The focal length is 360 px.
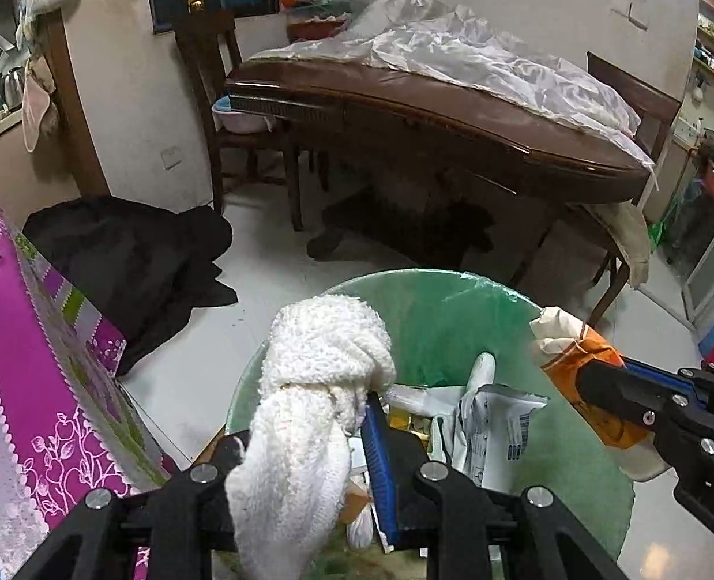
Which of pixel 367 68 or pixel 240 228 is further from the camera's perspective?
pixel 240 228

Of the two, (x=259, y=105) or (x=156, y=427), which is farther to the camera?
(x=156, y=427)

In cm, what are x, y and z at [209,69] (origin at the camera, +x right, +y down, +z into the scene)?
(-59.1, -96.0, 119.6)

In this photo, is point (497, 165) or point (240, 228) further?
point (240, 228)

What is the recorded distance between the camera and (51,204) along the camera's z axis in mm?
1090

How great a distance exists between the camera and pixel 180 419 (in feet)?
2.939

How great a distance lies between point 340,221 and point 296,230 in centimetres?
33.2

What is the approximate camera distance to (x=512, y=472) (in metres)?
0.207

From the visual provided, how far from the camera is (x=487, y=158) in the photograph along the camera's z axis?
0.452 metres

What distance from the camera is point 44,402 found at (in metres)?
0.150

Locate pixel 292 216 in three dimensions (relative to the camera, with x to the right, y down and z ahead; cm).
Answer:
(-26.7, -31.1, 144.8)

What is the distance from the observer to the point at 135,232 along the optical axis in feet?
3.621

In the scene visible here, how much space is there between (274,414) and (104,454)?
137 millimetres

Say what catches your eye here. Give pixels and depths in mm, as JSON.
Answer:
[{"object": "green bag", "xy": [438, 315], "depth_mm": 262}, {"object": "white knotted towel", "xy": [317, 396], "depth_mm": 96}, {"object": "dark wooden table", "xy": [432, 113], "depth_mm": 467}]

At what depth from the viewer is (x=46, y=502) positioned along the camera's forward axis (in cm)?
10.7

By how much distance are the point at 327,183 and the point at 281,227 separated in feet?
1.356

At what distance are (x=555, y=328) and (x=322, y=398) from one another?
0.341 ft

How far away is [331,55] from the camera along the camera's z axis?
0.757 metres
